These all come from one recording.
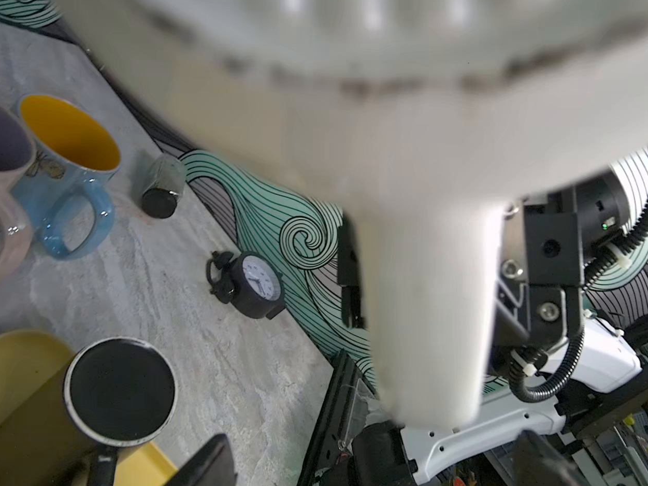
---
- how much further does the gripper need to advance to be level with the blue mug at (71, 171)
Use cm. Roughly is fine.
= 24
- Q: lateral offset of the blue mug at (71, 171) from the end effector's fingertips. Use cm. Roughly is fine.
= 26 left
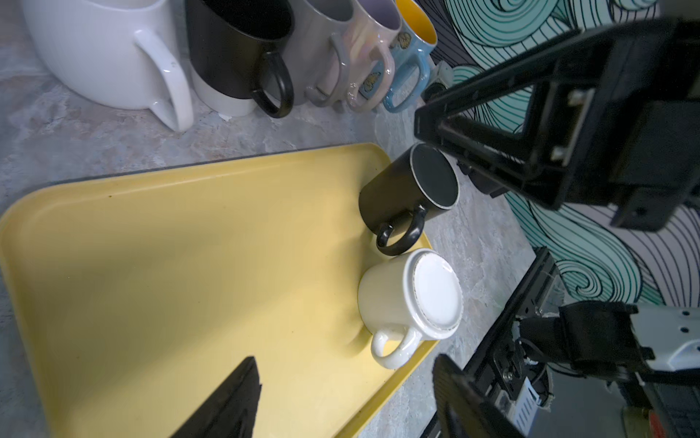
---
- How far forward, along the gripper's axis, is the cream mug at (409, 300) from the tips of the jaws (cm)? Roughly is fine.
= 11
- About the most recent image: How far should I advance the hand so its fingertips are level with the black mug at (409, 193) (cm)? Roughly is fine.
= 19
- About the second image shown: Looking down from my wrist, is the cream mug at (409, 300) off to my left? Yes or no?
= no
